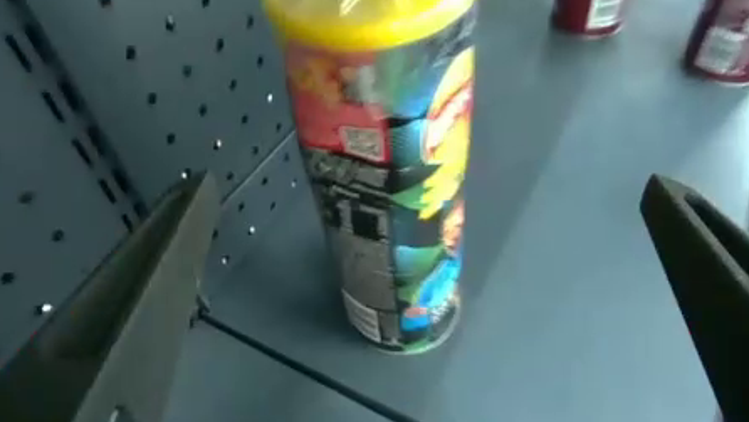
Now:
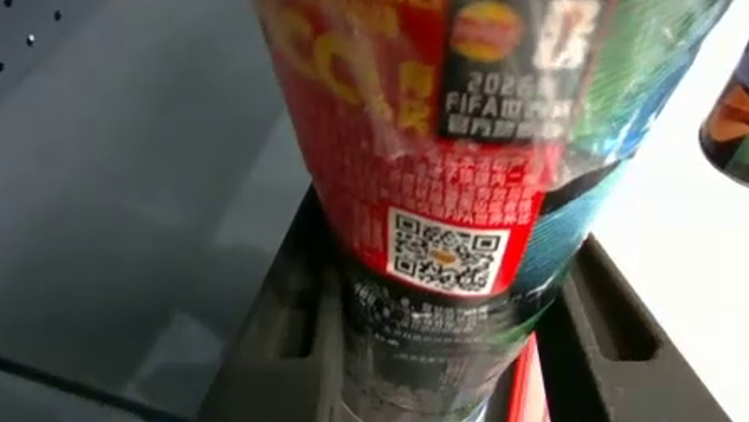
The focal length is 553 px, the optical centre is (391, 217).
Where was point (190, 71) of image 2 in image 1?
hidden
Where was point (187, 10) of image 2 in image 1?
hidden
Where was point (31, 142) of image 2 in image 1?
hidden
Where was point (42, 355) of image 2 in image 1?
[362, 394]
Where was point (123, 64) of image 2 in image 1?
hidden
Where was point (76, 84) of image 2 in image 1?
hidden
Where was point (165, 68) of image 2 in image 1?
hidden
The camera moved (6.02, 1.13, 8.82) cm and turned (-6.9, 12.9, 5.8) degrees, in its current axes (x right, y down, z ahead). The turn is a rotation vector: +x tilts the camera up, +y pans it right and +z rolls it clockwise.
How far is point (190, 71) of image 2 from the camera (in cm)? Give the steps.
In image 1: hidden, so can't triangulate
Estimated depth ≈ 31.0 cm
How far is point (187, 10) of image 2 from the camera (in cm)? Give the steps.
In image 1: hidden, so can't triangulate
Estimated depth ≈ 34.3 cm
